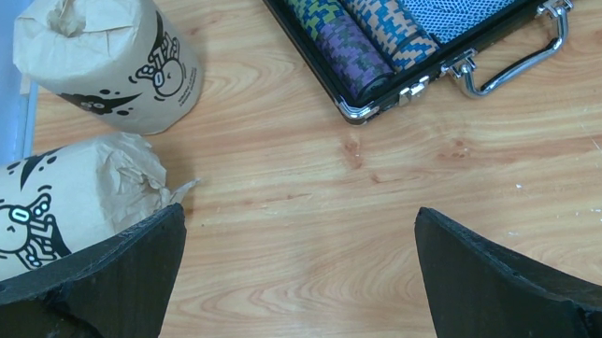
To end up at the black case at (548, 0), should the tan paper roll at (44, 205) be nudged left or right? right
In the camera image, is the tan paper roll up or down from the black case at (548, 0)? down
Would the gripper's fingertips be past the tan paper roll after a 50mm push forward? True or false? false
